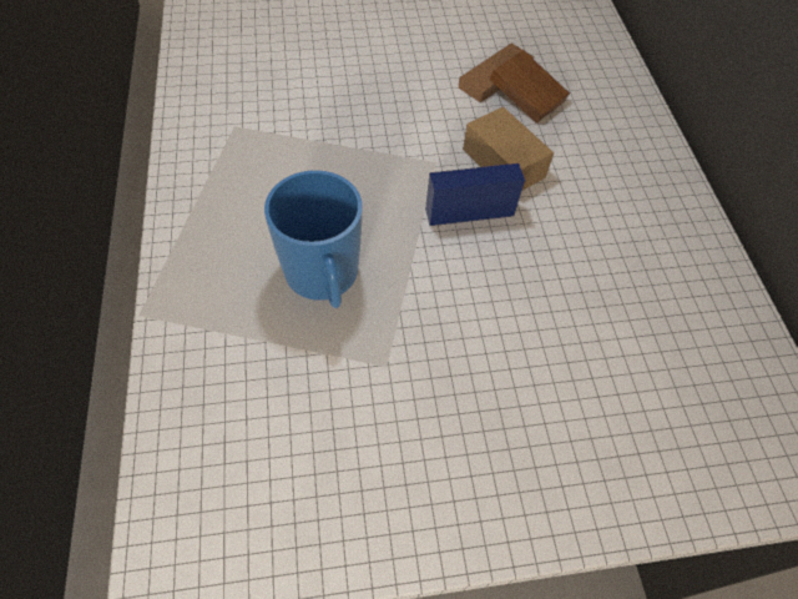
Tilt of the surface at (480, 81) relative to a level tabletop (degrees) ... 1
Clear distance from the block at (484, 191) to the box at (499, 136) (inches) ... 0.2
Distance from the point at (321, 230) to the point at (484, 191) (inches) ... 7.3
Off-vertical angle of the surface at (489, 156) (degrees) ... 1
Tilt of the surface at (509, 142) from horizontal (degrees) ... 0
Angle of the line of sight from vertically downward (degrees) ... 32
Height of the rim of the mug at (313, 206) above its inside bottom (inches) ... 4.0
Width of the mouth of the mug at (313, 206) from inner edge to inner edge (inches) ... 3.4
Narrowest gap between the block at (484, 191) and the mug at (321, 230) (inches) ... 3.6
